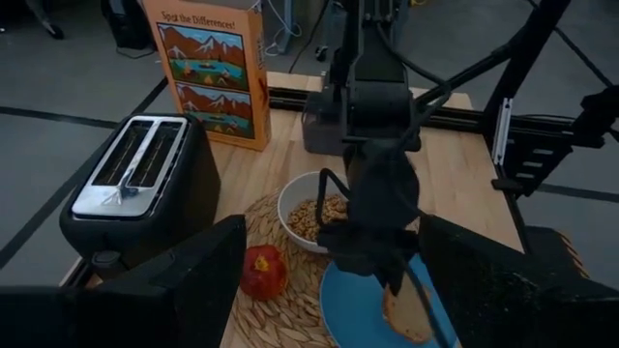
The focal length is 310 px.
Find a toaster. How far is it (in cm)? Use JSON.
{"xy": [140, 206], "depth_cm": 38.0}
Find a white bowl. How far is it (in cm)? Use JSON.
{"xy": [300, 191], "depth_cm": 57.1}
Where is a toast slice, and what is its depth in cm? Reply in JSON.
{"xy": [404, 314], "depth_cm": 42.9}
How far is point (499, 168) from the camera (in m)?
0.718
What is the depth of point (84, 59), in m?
2.660
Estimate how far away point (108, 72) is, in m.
2.555
